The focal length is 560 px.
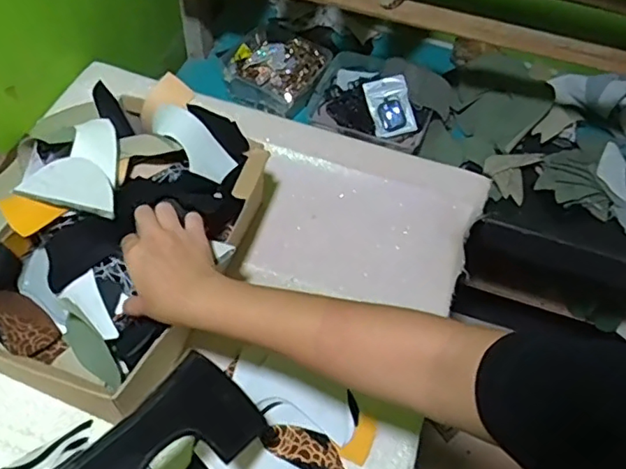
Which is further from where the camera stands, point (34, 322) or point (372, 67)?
point (372, 67)

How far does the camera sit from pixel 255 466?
539mm

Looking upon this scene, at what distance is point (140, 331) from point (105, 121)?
23.0 cm

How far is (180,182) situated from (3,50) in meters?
0.298

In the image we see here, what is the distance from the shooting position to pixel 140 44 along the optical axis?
938mm

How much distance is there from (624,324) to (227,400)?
3.434 ft

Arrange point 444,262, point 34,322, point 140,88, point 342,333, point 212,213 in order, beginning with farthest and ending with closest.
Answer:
1. point 140,88
2. point 444,262
3. point 212,213
4. point 34,322
5. point 342,333

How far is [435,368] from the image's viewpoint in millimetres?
372

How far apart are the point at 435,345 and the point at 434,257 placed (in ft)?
1.129

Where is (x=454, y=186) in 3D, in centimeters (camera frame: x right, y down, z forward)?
(18.9, -6.4, 74.4)

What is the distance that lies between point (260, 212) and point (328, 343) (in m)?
0.345

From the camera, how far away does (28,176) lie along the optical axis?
556mm

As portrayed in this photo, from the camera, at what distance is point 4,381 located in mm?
586

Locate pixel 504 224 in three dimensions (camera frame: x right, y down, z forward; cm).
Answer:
(30.6, -1.7, 89.3)

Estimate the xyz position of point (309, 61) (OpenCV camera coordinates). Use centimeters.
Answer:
(-0.7, -30.5, 97.5)

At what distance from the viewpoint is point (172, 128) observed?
0.618m

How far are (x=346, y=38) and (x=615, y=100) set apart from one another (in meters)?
0.513

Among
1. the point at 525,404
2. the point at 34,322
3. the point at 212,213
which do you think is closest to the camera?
the point at 525,404

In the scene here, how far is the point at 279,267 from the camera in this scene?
68.9 centimetres

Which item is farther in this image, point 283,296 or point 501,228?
point 501,228

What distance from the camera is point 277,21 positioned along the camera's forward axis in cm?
112.0

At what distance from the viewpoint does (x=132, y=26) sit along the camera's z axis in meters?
0.904

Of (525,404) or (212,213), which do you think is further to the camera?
(212,213)
